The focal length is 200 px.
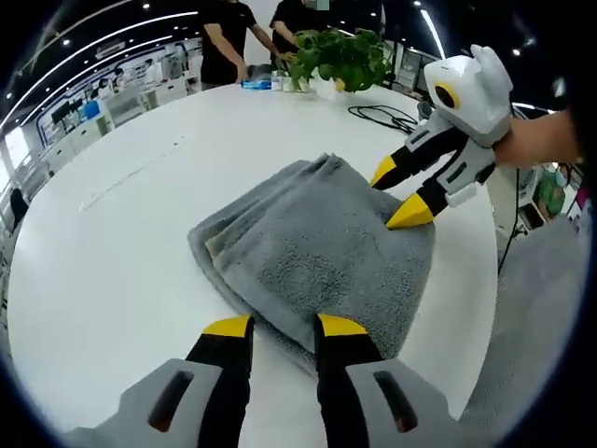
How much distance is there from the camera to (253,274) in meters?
0.130

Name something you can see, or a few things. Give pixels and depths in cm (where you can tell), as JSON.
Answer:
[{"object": "grey towel", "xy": [312, 247], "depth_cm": 14.6}, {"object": "black cable", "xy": [382, 112]}, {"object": "grey mesh chair", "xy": [532, 327]}, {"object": "potted plant", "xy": [340, 56]}, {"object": "white table", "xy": [112, 243]}]

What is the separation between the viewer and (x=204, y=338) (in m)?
0.076

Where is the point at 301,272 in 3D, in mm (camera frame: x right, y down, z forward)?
(7, 31, 133)

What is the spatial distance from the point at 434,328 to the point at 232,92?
914 millimetres

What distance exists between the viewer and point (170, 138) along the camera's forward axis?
0.355 metres

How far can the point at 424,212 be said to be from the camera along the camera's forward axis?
5.85 inches

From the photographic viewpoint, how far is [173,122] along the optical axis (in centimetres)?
43.5

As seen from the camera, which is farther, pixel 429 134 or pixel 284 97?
pixel 284 97

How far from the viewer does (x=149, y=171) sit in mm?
268

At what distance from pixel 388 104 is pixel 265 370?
1002mm

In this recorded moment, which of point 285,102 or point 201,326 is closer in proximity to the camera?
point 201,326

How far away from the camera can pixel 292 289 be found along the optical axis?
0.125 metres

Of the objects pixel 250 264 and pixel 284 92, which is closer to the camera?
pixel 250 264

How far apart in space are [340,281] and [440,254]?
0.509 ft

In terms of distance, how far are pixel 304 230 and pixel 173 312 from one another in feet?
0.432

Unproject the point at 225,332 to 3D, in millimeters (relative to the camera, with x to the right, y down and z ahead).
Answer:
(-33, 52, 84)

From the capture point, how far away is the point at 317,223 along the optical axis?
0.162 m
